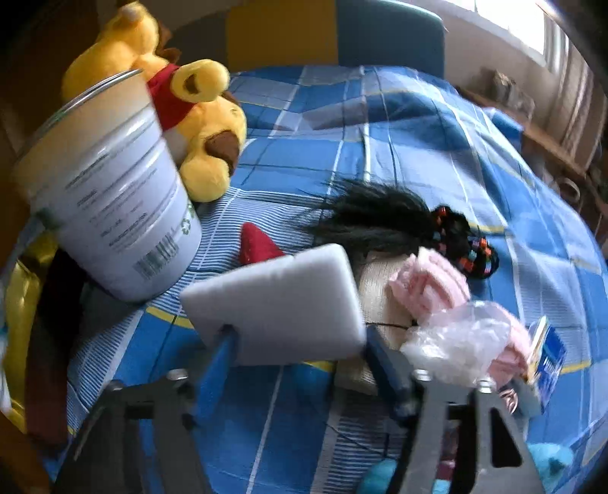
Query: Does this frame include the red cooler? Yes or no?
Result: No.
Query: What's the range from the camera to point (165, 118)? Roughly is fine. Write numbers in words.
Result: One hundred sixty-one millimetres.
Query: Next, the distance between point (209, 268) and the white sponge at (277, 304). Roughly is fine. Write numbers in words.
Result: One hundred eight millimetres.
